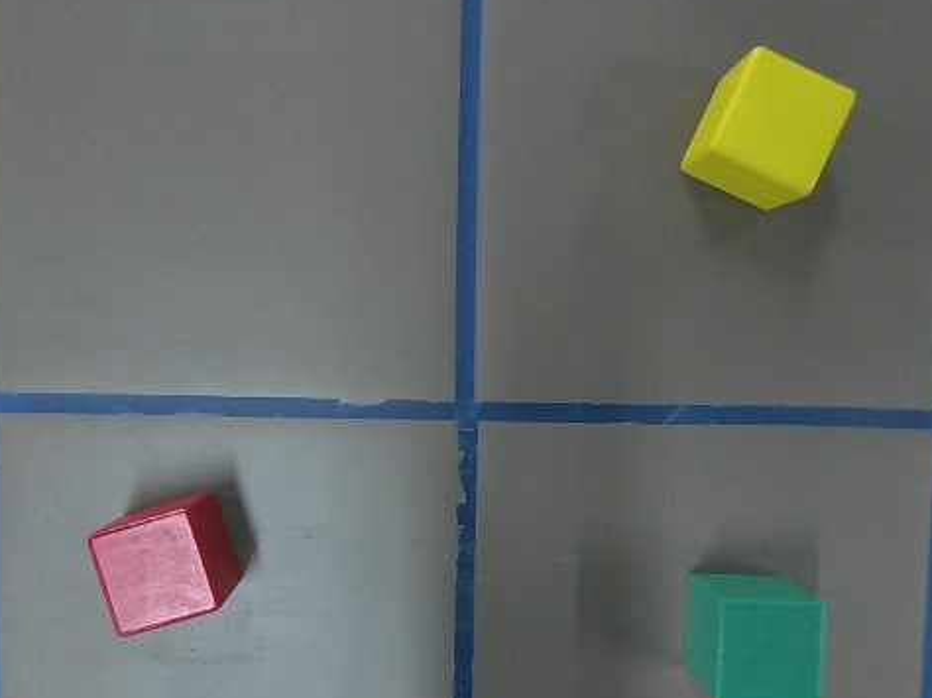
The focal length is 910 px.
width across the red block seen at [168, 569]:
6.4 cm
